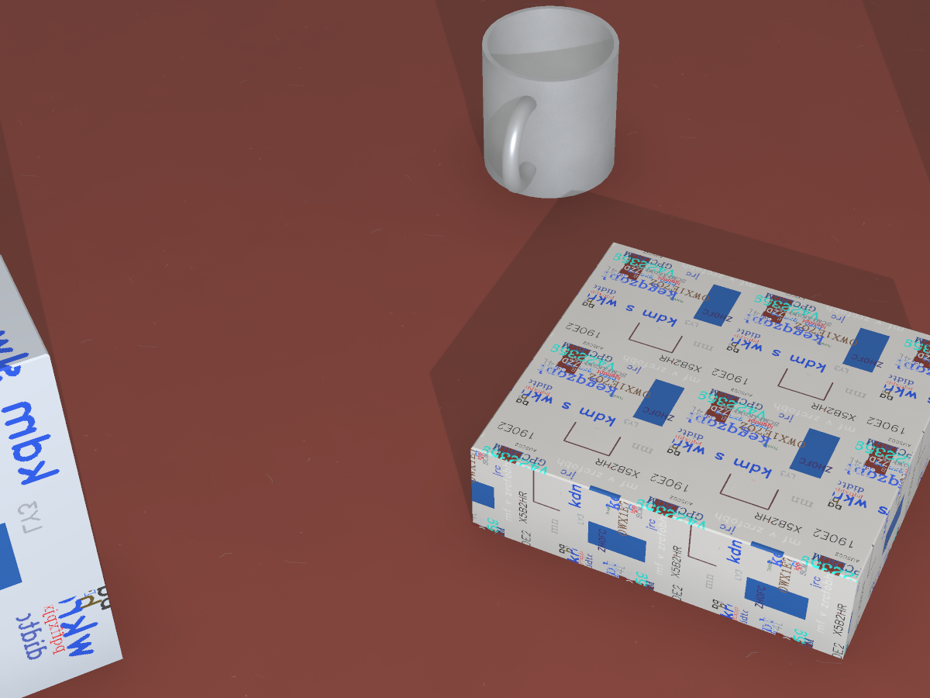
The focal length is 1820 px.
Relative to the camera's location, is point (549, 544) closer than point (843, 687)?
No

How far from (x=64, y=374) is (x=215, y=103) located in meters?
0.259

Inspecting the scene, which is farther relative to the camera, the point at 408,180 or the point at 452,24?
the point at 452,24

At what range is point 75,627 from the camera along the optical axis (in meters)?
0.814

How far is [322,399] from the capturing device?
0.967m

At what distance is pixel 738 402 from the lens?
87.9cm

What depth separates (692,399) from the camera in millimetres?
881

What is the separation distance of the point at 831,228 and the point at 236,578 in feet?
1.364

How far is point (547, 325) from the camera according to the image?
1006 mm

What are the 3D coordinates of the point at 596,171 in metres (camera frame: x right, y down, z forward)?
(0.079, -0.106, 1.089)

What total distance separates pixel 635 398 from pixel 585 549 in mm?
77

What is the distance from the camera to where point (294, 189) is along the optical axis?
1101 mm

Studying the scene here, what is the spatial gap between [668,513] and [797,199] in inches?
12.68

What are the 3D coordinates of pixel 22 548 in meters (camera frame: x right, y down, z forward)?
(-0.188, 0.085, 0.769)

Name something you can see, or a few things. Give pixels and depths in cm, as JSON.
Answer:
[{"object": "box", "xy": [714, 445], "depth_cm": 85.8}]

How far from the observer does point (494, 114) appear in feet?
3.509

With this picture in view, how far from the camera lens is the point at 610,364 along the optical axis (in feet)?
2.953

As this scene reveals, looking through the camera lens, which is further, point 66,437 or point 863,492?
point 863,492
